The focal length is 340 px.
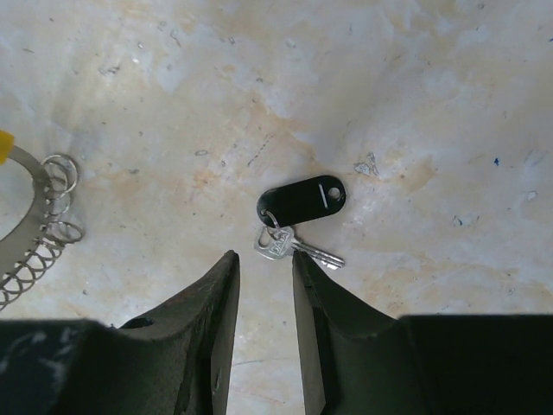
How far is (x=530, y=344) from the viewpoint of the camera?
3.4 centimetres

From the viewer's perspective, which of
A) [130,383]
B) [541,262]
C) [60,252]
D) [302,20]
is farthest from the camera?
[60,252]

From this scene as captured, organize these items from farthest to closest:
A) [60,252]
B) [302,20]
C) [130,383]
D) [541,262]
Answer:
[60,252] > [541,262] > [302,20] > [130,383]

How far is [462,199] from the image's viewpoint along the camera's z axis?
17.2 centimetres

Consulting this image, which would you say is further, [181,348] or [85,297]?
[85,297]

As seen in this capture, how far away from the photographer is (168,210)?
0.651 feet

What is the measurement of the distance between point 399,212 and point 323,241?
0.044m

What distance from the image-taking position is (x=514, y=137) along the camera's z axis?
0.519 feet

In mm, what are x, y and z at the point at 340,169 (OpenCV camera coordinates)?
(33, -21, 175)

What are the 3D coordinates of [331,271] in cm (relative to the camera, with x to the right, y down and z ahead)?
(3.2, 3.6, 19.8)

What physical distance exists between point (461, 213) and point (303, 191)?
3.27 inches

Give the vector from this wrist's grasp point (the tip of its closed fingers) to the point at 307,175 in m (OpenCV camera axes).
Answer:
(0.020, -0.039, 0.030)

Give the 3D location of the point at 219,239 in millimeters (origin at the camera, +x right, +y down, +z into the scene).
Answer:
(-33, 17, 201)

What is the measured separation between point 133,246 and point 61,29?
0.403ft

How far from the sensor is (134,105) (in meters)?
0.178

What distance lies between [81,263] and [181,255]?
0.237 ft

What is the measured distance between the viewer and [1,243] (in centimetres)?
19.0

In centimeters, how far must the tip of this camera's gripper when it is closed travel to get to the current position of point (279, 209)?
4.2

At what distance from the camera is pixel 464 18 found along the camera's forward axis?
0.471ft

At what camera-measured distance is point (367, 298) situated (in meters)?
0.202

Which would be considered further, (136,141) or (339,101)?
(136,141)

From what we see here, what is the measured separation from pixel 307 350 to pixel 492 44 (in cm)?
14.9

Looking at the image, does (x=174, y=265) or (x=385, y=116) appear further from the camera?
(x=174, y=265)

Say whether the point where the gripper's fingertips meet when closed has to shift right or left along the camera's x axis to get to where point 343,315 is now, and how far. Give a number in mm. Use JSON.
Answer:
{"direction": "right", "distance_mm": 19}

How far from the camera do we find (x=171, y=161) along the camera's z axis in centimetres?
18.6

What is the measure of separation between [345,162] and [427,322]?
144 millimetres

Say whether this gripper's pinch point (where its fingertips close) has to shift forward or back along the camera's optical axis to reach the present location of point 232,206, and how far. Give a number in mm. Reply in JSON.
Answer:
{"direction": "forward", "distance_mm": 43}
